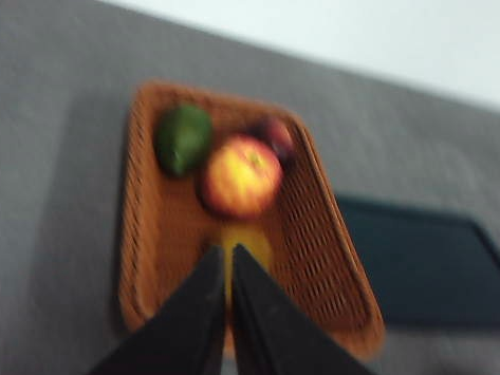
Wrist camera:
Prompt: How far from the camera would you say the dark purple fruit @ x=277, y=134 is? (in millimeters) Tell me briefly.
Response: About 476 mm.

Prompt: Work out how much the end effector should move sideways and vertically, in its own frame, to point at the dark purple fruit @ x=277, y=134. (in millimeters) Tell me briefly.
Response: You'd move 47 mm to the right and 87 mm down.

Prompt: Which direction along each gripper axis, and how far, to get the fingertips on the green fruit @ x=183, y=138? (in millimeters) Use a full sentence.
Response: Go 44 mm to the left, 80 mm down and 315 mm forward.

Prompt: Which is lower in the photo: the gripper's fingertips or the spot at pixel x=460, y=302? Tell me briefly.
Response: The spot at pixel x=460, y=302 is lower in the photo.

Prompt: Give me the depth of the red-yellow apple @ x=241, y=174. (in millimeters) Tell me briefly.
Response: Depth: 415 mm.

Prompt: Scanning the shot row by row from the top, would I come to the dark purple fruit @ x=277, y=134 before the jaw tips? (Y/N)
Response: Y.

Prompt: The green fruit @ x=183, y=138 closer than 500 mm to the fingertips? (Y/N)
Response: Y.

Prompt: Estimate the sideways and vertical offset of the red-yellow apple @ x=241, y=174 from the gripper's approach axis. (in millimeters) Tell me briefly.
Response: You'd move 10 mm to the right and 99 mm down.

